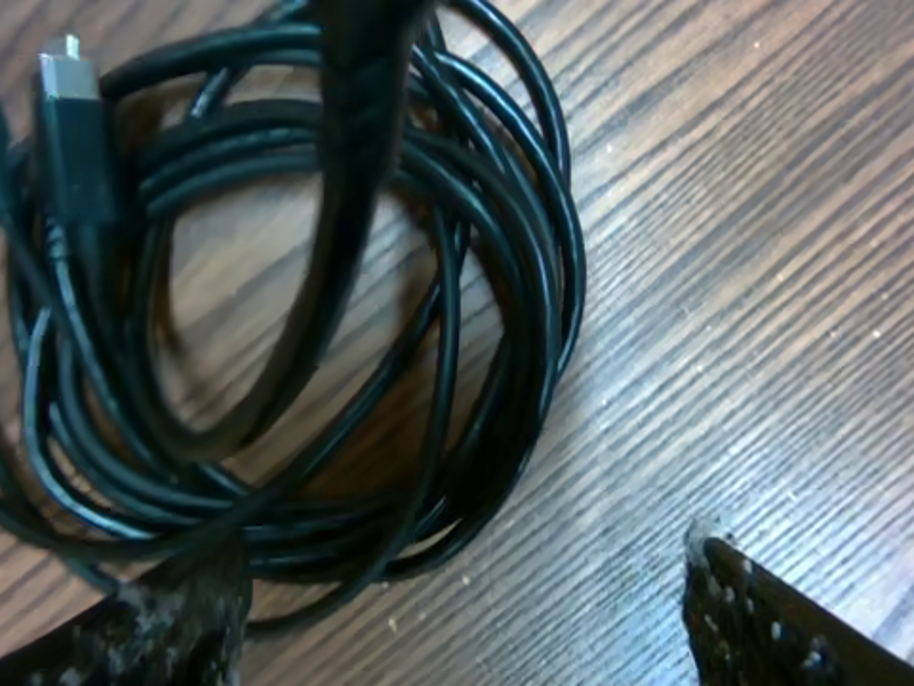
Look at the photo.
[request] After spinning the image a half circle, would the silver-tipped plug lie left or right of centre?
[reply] right
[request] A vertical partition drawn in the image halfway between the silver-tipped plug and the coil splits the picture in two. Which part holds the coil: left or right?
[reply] right
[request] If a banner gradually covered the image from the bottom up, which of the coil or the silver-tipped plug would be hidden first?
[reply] the coil
